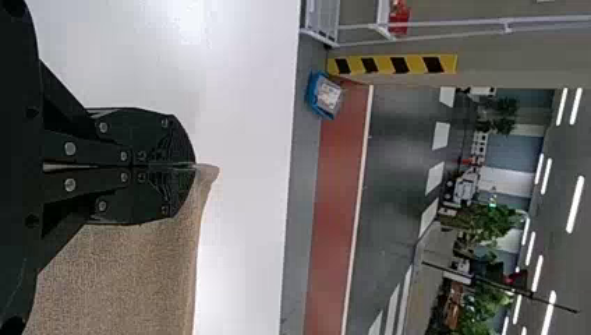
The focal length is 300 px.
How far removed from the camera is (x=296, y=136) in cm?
189.5

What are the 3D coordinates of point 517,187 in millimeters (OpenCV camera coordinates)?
(9196, 887, 12376)

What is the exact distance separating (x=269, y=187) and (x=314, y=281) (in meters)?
2.307

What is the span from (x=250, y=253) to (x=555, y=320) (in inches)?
336.64

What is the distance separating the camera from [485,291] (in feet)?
36.890

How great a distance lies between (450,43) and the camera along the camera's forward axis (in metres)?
1.592

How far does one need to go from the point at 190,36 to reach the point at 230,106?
0.273 feet

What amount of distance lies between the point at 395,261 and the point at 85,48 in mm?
5111

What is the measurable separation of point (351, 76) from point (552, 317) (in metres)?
7.699

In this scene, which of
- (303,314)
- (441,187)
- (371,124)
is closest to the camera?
(303,314)

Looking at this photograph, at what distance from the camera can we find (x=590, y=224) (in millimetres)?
5441

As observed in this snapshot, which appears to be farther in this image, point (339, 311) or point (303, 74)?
point (339, 311)

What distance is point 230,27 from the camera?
32.4 centimetres

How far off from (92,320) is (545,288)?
10.160 metres

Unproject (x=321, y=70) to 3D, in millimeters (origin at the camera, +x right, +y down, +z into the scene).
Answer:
(171, -638, 2011)

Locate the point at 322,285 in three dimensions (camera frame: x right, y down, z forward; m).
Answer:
(0.239, 1.055, 2.669)

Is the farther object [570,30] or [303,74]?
[303,74]

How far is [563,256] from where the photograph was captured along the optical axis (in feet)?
21.598

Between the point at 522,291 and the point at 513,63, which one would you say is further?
the point at 522,291

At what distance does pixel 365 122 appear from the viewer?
2.891 m

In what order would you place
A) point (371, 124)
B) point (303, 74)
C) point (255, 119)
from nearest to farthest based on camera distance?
point (255, 119)
point (303, 74)
point (371, 124)

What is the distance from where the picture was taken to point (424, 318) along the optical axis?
850.1 cm

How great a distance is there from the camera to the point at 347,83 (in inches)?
96.58
